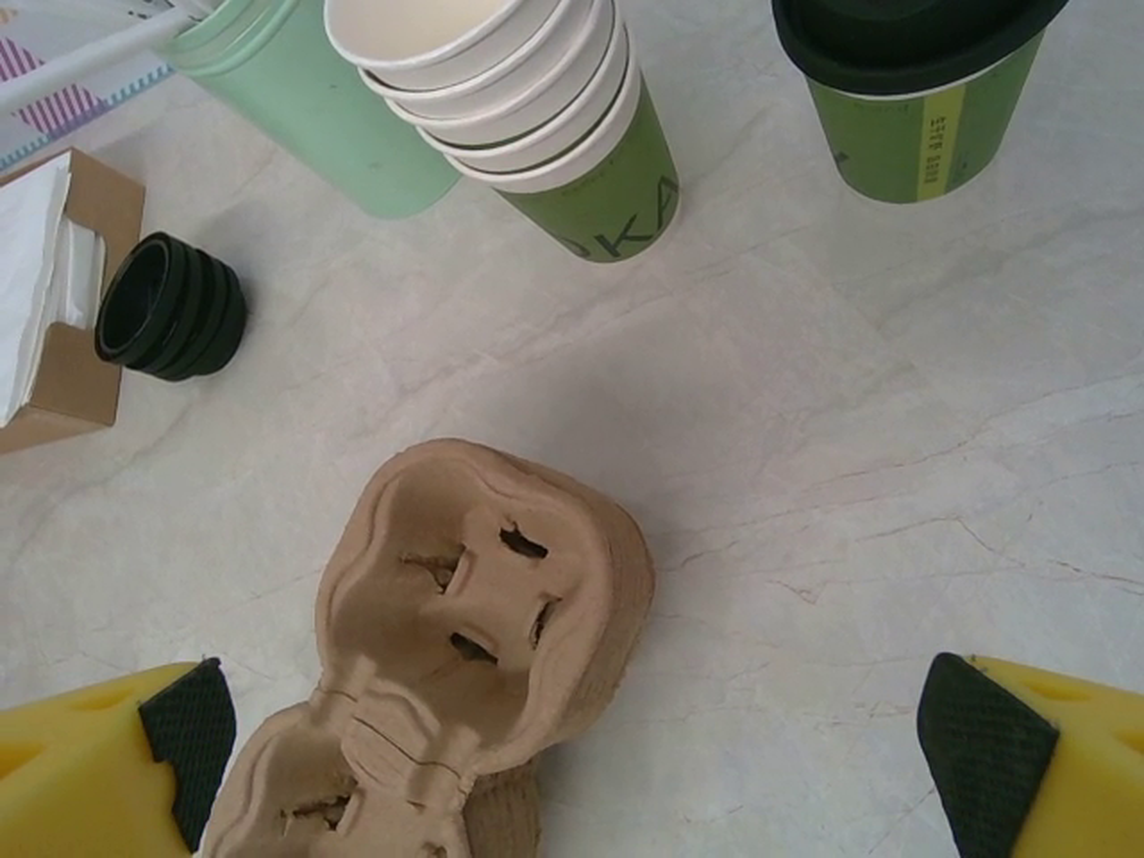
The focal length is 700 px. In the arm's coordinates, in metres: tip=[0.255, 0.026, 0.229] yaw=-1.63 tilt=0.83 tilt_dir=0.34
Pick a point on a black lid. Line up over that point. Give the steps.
Black lid: at (860, 45)
Spot straight below the gripper: (784, 655)
Gap right in the picture ≈ 0.054 m
Gap up in the picture ≈ 0.181 m
Picture right, in the arm's axes = (cos(yaw), sin(yaw)) = (cos(-1.63), sin(-1.63)) = (-0.059, -0.998)
Picture up, in the arm's axes = (-sin(yaw), cos(yaw)) = (0.998, -0.059)
Move = gap right × picture right + gap up × picture up = 0.054 × (-0.059, -0.998) + 0.181 × (0.998, -0.059) = (0.177, -0.065) m
Target = tip + move = (0.255, 0.026) + (0.177, -0.065) = (0.432, -0.039) m
Distance to move = √(0.177² + (-0.065)²) = 0.189 m
Lined up before the move (within 0.02 m)? 0.189 ≥ 0.02, so no
